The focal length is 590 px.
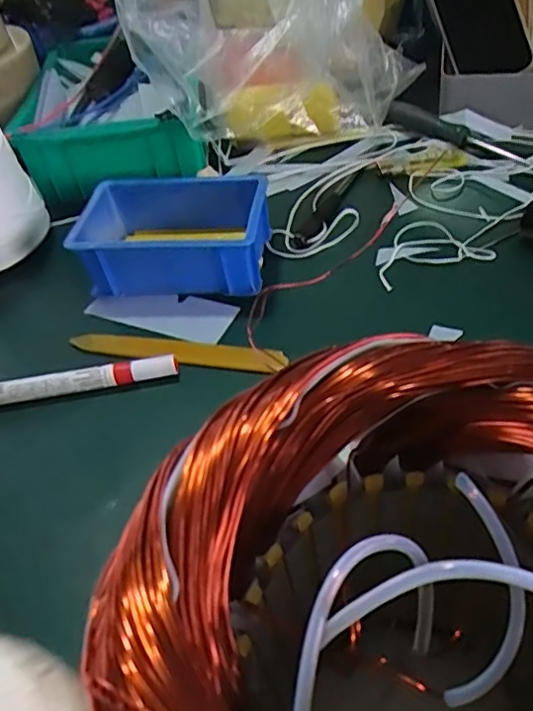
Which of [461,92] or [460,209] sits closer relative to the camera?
[460,209]

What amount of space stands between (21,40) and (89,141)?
0.506 feet

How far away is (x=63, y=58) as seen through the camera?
679 millimetres

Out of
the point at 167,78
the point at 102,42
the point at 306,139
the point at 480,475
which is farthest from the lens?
the point at 102,42

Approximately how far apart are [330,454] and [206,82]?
1.682ft

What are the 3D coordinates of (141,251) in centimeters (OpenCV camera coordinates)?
(-9.3, -7.9, 45.5)

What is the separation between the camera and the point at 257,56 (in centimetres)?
51.1

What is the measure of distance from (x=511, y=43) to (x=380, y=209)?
0.212 meters

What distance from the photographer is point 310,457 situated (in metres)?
0.147

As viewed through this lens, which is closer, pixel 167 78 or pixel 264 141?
pixel 167 78

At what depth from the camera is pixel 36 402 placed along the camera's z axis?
42.0 centimetres

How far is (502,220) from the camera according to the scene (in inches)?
19.49

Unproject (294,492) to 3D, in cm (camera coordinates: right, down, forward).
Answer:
(0.7, 3.5, 14.8)

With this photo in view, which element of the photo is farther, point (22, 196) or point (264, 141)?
point (264, 141)

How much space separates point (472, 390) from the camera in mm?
142

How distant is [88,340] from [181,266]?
0.088 meters

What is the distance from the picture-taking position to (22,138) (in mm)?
533

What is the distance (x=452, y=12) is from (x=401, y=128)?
121mm

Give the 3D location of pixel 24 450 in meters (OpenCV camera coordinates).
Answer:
(-0.160, 0.063, 0.404)

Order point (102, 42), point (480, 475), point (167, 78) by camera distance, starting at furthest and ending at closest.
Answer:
1. point (102, 42)
2. point (167, 78)
3. point (480, 475)

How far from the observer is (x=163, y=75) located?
561 millimetres

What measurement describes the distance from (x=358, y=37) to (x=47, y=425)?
44.7 cm

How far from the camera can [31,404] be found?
1.376 ft
